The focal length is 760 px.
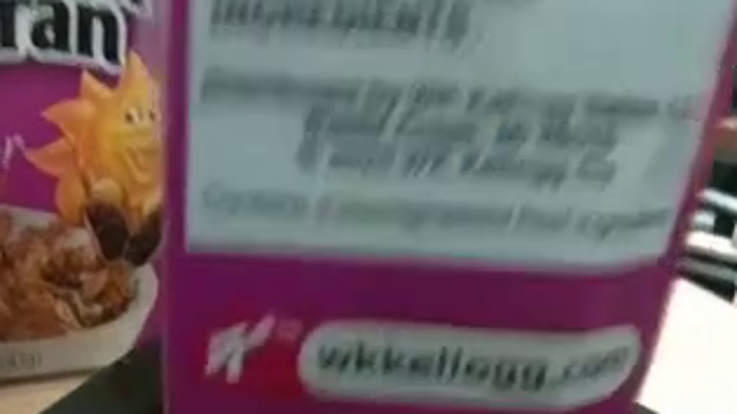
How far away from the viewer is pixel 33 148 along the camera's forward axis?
5.86 inches

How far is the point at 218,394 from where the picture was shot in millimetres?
59

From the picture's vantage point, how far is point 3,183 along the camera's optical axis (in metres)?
0.148

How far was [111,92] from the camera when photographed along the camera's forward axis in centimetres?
15.4

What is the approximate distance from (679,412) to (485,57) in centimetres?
17.6

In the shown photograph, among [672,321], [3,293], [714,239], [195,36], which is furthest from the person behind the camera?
[714,239]

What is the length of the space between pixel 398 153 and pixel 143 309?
0.134m

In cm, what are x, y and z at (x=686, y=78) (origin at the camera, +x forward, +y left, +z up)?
(5.3, -2.1, 0.8)

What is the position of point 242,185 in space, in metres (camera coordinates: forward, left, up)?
(0.053, 0.009, 0.001)

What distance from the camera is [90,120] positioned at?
6.04 inches

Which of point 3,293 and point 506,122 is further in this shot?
point 3,293

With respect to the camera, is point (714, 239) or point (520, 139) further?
point (714, 239)

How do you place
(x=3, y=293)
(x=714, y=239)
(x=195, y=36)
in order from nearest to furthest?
(x=195, y=36) → (x=3, y=293) → (x=714, y=239)

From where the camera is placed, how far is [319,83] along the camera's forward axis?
0.168 ft

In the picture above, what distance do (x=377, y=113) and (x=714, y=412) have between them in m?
0.184

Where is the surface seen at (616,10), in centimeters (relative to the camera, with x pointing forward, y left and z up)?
(5.1, -1.6, 1.2)

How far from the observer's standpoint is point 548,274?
5.6 centimetres

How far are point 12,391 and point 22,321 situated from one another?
1.8 centimetres

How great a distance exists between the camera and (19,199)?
150mm

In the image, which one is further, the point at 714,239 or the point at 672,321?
the point at 714,239

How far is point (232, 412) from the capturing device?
59 mm

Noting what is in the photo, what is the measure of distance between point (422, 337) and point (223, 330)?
0.049ft
